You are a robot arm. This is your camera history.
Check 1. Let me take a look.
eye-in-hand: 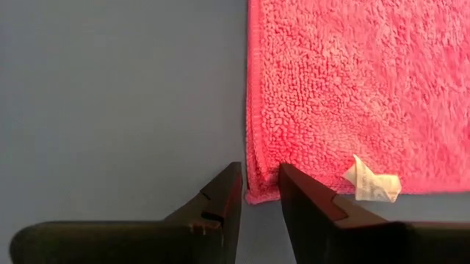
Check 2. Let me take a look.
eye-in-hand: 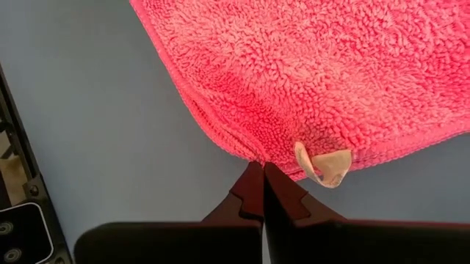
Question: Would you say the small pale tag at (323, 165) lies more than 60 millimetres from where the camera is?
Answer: Yes

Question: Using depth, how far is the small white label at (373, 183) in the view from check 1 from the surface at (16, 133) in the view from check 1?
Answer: 164 millimetres

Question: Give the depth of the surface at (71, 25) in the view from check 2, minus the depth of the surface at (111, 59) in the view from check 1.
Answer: 55 millimetres

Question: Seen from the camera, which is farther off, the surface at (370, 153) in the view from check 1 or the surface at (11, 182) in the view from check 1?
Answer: The surface at (370, 153) in the view from check 1

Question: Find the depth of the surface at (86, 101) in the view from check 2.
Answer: 168 millimetres

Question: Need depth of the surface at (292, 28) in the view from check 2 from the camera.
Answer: 118 millimetres

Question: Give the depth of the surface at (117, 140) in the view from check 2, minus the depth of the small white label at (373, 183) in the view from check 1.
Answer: 44 millimetres

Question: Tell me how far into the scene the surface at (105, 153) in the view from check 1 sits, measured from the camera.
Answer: 106 millimetres

